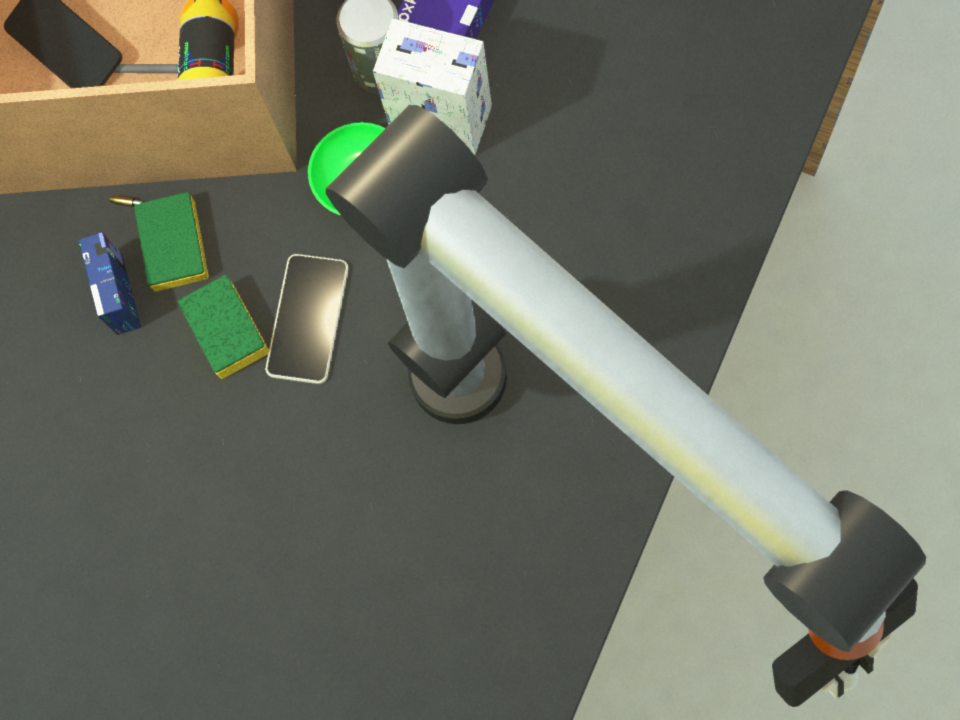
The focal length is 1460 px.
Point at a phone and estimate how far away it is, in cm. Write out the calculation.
Pixel: (307, 319)
Edges: (295, 380), (319, 257)
Apparent size = √((319 - 295)² + (380 - 257)²) = 125 px
Actual size ≈ 14.1 cm
Depth = focal length × actual size / apparent size = 1460 × 14.1 / 125 = 164.7 cm
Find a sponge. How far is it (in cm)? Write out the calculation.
Pixel: (223, 327)
Edges: (201, 287), (244, 366)
Apparent size = √((244 - 201)² + (366 - 287)²) = 90 px
Actual size ≈ 9.9 cm
Depth = focal length × actual size / apparent size = 1460 × 9.9 / 90 = 160.6 cm
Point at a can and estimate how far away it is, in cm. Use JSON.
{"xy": [364, 36], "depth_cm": 154.5}
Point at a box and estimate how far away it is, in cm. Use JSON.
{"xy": [435, 77], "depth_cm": 149.2}
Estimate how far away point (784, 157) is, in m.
1.607
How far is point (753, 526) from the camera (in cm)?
102.5
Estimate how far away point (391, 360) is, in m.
1.574
